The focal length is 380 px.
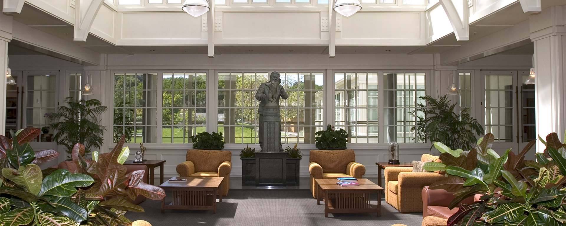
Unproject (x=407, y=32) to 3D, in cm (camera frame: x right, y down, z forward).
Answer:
(260, -167, 791)

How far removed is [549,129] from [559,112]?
28 cm

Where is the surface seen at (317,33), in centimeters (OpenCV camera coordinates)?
(71, -164, 782)

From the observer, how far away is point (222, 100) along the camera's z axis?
9133 mm

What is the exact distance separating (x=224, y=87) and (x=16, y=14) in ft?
14.6

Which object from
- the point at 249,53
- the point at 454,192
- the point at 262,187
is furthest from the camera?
the point at 249,53

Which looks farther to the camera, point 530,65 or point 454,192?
point 530,65

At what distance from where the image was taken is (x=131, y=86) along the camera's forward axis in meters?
9.20

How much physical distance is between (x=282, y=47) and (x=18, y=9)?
4.68 meters

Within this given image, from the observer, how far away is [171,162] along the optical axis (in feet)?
29.6

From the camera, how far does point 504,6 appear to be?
5.30 m

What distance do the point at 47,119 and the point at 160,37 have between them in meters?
3.73

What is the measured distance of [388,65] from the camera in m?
9.00

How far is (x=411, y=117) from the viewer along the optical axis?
29.9 feet

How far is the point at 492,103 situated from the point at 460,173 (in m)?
9.25

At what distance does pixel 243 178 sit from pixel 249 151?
0.54m

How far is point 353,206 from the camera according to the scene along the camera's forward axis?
208 inches

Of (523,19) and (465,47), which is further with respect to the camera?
(465,47)

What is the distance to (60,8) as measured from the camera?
5980mm

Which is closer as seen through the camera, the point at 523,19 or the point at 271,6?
the point at 523,19

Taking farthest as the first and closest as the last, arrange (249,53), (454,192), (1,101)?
1. (249,53)
2. (1,101)
3. (454,192)

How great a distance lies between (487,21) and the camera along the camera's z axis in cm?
606

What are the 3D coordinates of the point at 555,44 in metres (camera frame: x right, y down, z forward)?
(3.75, -0.94, 5.23)
